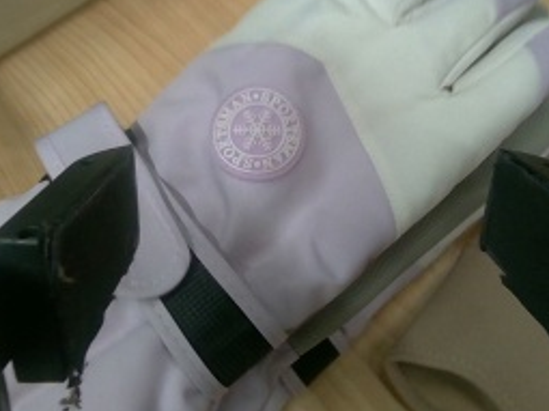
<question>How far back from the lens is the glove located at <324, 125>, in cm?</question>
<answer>14.3cm</answer>
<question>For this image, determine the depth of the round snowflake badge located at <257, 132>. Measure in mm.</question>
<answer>141mm</answer>
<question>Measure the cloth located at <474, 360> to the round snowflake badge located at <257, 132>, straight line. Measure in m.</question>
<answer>0.106m</answer>
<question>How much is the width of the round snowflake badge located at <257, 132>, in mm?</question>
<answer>27mm</answer>
